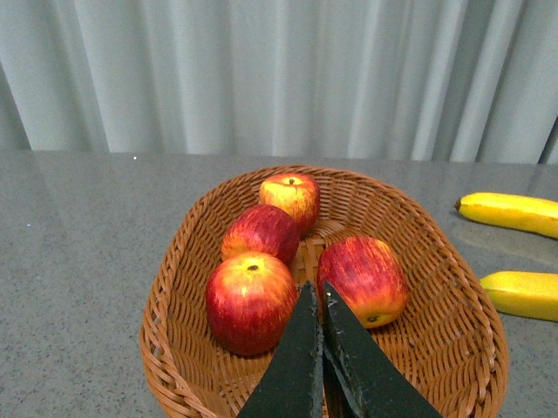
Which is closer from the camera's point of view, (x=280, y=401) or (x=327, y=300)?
(x=280, y=401)

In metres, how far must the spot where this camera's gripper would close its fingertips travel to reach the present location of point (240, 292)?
0.14

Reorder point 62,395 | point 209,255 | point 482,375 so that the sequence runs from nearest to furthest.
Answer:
point 482,375 < point 62,395 < point 209,255

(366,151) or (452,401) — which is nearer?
(452,401)

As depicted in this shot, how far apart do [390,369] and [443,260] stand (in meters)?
0.25

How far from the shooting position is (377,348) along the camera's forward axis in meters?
0.07

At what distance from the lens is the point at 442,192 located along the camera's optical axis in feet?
1.77

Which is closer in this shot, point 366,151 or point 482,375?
point 482,375

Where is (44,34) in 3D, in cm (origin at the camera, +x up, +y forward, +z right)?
(30.4, 58.1, -39.6)

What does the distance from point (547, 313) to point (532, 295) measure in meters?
0.02

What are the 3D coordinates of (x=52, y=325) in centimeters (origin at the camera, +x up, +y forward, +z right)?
(-9.7, 30.0, -19.7)

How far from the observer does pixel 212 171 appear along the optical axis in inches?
23.32

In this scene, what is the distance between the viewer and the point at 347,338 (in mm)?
74

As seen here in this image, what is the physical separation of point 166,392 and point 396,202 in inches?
11.42

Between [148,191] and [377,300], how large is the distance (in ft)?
1.30

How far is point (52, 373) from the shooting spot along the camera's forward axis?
0.856 ft

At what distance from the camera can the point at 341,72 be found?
60.0 cm

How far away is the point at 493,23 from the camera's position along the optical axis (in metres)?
0.53

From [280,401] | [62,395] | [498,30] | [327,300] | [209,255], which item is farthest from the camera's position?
[498,30]

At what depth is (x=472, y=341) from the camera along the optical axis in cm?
22.0

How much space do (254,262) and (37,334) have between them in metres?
0.20

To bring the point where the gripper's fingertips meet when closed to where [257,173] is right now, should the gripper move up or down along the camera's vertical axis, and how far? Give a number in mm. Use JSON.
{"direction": "up", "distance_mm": 71}

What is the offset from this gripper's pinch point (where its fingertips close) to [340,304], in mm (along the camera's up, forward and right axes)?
(-1, -17, 6)

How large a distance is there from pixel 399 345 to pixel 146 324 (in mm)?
190

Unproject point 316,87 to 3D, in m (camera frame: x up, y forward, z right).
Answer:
(0.226, 0.618, 0.068)

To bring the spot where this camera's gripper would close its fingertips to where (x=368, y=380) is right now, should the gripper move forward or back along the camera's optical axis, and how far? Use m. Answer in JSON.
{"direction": "back", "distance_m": 0.039}

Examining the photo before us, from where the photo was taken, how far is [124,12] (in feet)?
1.84
